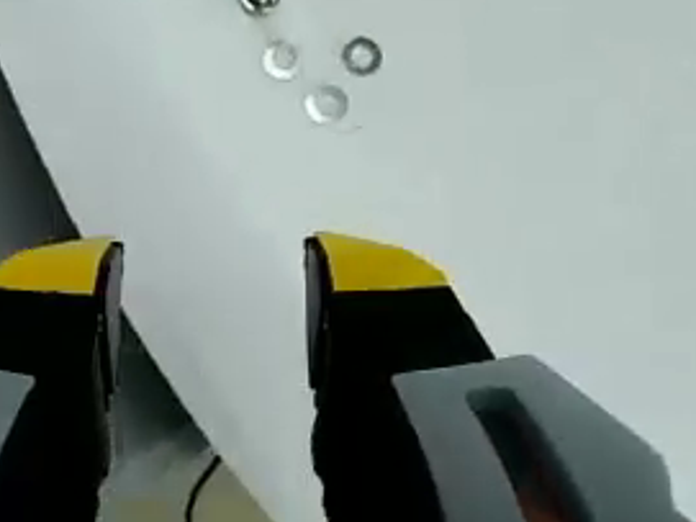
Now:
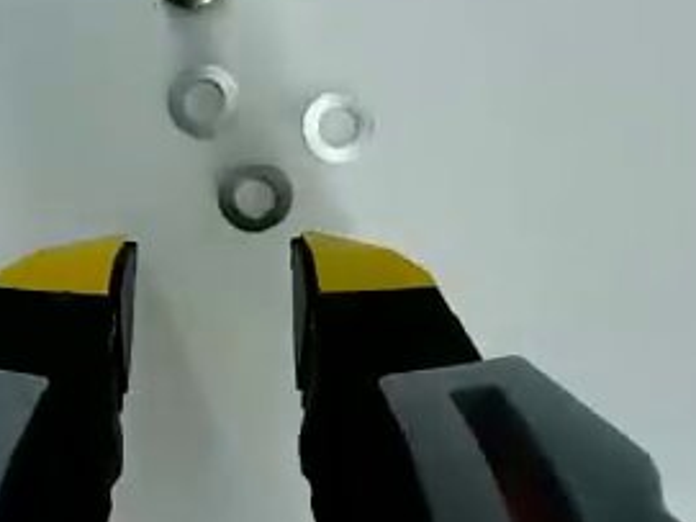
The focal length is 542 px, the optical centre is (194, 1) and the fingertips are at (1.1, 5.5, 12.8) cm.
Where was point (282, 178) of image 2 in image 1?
[340, 91]
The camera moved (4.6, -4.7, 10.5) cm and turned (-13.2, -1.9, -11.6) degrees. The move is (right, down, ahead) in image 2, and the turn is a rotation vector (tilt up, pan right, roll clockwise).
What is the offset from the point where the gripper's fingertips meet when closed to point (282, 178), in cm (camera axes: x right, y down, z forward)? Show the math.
In image 1: (340, 91)
Lens distortion: small
With the camera's turn undone = (340, 91) rotated by (13.2, 1.9, 11.6) degrees = (348, -5)
Shift in y = -5 - 178 = -183 px
Pixels from centre = -5 - 1 = -6 px
Depth = (focal length * move down - pixels from centre * move ahead) / shift = (542 * (-4.7) - (-6) * 10.5) / (-183) = (-2547.4 - (-63)) / (-183) = -2484.4 / (-183) = 13.6 cm
Right of the camera ≈ 2.3 cm
Down from the camera ≈ 4.6 cm
From the fingertips = (right, down, depth) - fingertips = (2.3, 4.6, 13.6) - (1.1, 5.5, 12.8) = (1.2, -0.9, 0.8) cm
Is that point where the fingertips would close? maybe
